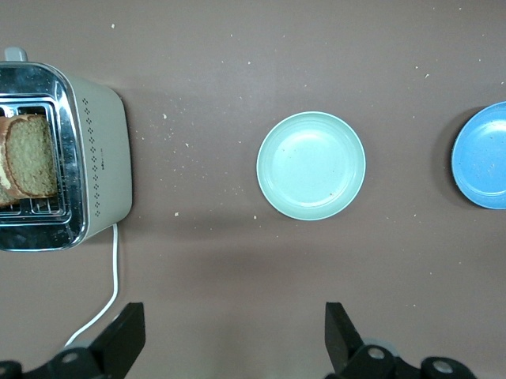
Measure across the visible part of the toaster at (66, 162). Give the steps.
Real size ≈ 23.4 cm
Edge pixels: (66, 73), (66, 249)
Size in the image = 249 - 73 = 176 px
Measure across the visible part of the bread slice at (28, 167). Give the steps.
Real size ≈ 10.2 cm
Edge pixels: (28, 114), (28, 197)
Size in the image = 197 - 114 = 83 px
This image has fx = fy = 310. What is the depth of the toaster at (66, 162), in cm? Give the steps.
Distance from the camera = focal length × real size / size in the image = 310 × 23.4 / 176 = 41.2 cm
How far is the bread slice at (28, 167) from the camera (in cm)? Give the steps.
Distance from the camera = focal length × real size / size in the image = 310 × 10.2 / 83 = 38.1 cm
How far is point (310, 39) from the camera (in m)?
0.540
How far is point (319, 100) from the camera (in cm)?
55.7
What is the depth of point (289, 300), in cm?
62.3
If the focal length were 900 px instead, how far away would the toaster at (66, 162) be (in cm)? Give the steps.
Distance from the camera = focal length × real size / size in the image = 900 × 23.4 / 176 = 119.7 cm
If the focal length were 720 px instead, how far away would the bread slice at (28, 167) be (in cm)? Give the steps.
Distance from the camera = focal length × real size / size in the image = 720 × 10.2 / 83 = 88.5 cm
